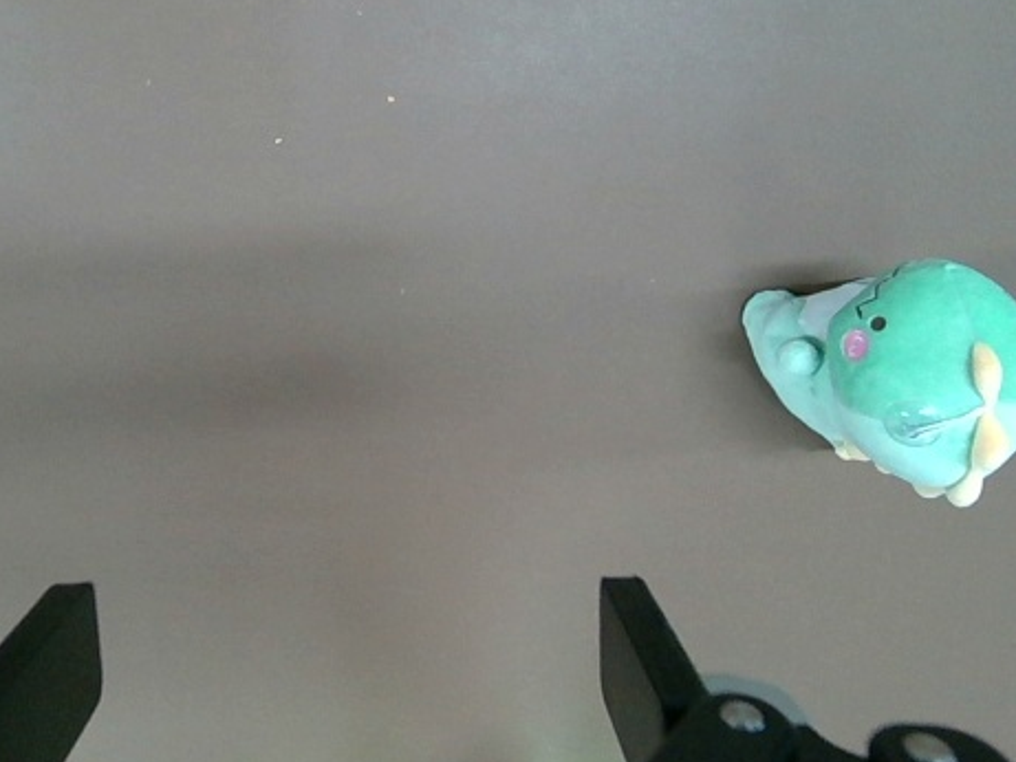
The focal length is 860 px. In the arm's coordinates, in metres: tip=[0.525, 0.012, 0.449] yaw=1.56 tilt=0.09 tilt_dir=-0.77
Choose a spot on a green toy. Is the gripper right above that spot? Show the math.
Green toy: pixel (913, 364)
Spot straight below the gripper: (426, 253)
Error right in the picture ≈ 0.258 m
Error up in the picture ≈ -0.033 m
Picture right, in the arm's axes = (cos(yaw), sin(yaw)) = (cos(1.56), sin(1.56)) = (0.011, 1.000)
Picture up, in the arm's axes = (-sin(yaw), cos(yaw)) = (-1.000, 0.011)
Move = error right * picture right + error up * picture up = 0.258 * (0.011, 1.000) + (-0.033) * (-1.000, 0.011) = (0.036, 0.258) m
Goal = tip + move = (0.525, 0.012) + (0.036, 0.258) = (0.561, 0.270) m
Distance to move = sqrt(0.036^2 + 0.258^2) = 0.260 m
Lined up (within 0.02 m)? 0.260 >= 0.02, so no
